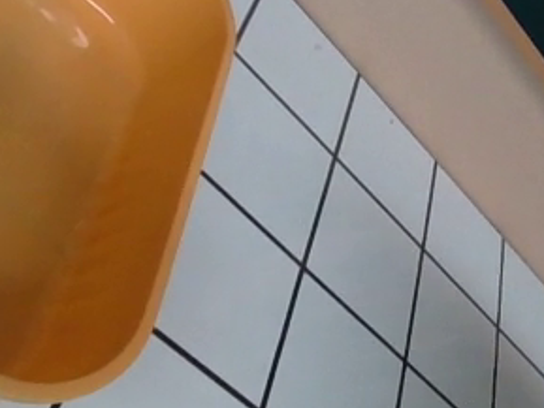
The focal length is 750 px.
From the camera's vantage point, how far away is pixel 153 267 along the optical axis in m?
0.267

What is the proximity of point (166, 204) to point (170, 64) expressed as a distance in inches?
4.17

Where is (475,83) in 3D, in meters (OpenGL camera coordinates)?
(0.147, 0.087, -0.559)

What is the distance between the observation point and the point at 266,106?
0.469 meters

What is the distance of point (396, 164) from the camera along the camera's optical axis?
559 millimetres

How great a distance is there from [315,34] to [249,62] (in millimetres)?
92

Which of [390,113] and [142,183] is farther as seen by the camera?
[390,113]

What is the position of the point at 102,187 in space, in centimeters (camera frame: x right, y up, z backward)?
(-7.7, 0.7, -33.6)

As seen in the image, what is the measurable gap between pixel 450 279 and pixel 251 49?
0.223 m

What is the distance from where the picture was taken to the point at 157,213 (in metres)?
0.294

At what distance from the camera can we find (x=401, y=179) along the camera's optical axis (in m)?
0.558

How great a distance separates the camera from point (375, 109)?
569 mm

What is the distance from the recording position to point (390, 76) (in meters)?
0.570

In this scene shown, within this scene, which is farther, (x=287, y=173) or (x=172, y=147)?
(x=287, y=173)

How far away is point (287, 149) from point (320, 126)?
0.048m

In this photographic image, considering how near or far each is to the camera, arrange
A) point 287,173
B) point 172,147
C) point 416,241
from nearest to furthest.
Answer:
point 172,147 < point 287,173 < point 416,241

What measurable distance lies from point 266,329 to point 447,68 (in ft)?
0.875

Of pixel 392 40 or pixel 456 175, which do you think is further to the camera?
pixel 456 175

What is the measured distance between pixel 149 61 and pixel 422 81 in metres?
0.254

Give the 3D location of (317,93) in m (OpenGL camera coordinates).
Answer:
(0.030, 0.075, -0.518)

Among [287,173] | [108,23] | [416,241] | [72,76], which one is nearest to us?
[72,76]

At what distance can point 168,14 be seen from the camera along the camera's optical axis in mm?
369

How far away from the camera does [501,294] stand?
606 millimetres
